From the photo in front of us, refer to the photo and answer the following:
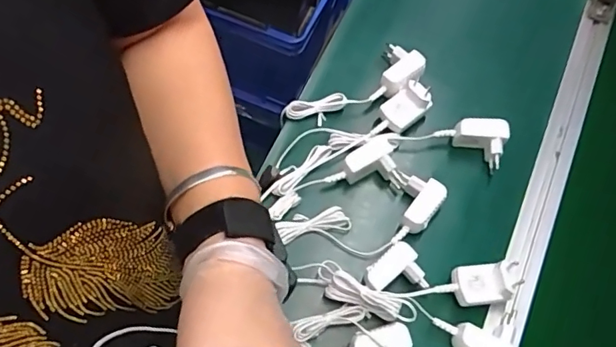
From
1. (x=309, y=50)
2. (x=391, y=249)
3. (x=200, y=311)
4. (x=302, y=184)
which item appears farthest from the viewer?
(x=309, y=50)

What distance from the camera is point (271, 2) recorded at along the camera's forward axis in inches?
36.13

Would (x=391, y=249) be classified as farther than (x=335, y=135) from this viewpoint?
No

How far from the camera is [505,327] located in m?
0.510

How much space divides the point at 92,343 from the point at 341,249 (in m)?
0.325

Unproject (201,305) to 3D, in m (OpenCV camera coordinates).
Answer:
(-0.051, 0.063, 0.237)

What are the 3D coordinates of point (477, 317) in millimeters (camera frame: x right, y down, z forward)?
(181, 153, 534)

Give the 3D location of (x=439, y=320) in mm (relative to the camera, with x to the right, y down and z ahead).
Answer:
(136, 152, 519)

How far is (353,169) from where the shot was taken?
0.571m

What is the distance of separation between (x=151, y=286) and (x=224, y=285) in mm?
77

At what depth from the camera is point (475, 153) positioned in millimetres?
624

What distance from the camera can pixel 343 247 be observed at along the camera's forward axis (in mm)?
573

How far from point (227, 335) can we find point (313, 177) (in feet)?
1.204

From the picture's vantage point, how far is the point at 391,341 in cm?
49.4

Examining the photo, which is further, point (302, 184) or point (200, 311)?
point (302, 184)

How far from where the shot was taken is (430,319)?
525mm

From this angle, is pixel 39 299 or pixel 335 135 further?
pixel 335 135

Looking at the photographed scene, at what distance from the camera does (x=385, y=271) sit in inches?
20.85

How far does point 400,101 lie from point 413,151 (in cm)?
6.9

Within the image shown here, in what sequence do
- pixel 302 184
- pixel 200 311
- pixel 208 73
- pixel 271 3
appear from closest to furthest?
pixel 200 311 → pixel 208 73 → pixel 302 184 → pixel 271 3

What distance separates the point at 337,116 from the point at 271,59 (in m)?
0.511

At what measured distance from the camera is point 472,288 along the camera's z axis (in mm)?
525

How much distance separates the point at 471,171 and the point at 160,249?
44.0cm
